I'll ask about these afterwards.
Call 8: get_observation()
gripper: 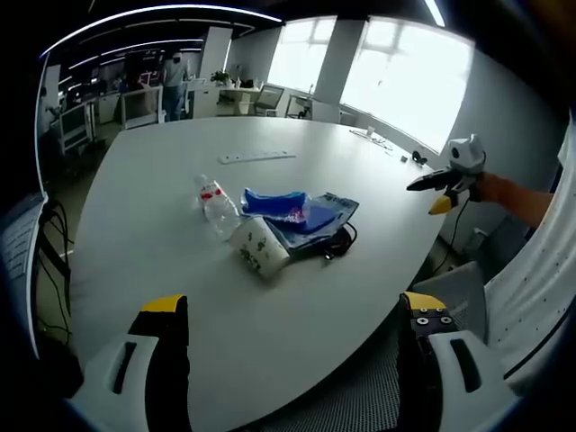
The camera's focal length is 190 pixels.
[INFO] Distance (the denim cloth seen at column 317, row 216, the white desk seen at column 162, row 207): 13.4 inches
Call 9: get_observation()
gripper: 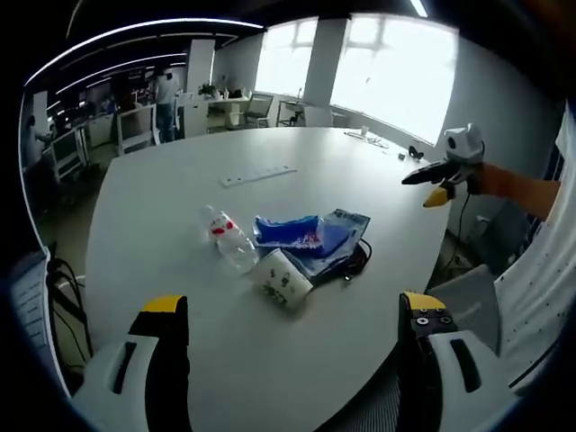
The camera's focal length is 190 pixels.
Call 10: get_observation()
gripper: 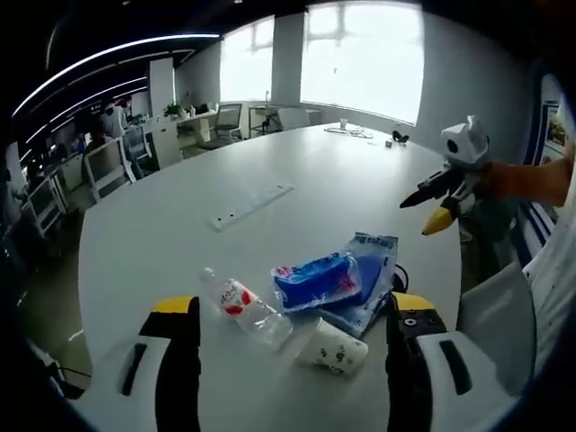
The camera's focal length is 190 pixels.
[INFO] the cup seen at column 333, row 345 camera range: 7.3 inches
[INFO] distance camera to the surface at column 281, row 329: 8.9 inches
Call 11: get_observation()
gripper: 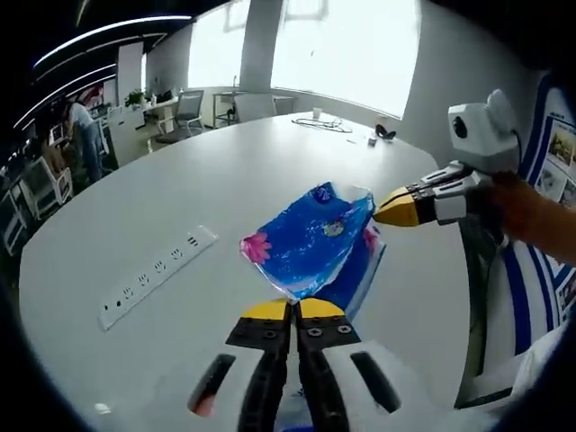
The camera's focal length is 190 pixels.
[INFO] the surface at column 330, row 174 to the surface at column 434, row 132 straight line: 66.7 inches
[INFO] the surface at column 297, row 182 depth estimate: 21.1 inches
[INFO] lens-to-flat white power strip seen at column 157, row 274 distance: 10.0 inches
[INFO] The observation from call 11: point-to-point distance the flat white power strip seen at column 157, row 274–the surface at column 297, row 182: 16.7 inches
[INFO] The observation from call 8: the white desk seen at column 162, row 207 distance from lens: 13.5 inches
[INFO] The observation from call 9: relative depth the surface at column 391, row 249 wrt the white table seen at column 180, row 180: -3.8 inches
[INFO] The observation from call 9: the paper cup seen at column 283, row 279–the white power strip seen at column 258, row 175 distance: 17.2 inches
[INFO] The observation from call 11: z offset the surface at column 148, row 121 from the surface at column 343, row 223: 128.1 inches
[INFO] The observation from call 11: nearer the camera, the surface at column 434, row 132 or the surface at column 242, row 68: The surface at column 434, row 132
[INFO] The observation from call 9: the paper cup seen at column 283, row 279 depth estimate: 10.4 inches
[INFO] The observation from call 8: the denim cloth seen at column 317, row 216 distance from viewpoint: 15.8 inches
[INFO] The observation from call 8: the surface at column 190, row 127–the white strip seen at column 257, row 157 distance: 17.8 inches
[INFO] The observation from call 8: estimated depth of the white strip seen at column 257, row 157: 24.5 inches
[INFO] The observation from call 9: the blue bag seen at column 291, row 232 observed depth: 14.6 inches
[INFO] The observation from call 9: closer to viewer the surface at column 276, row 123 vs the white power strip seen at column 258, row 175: The white power strip seen at column 258, row 175
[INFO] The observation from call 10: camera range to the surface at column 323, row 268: 11.8 inches
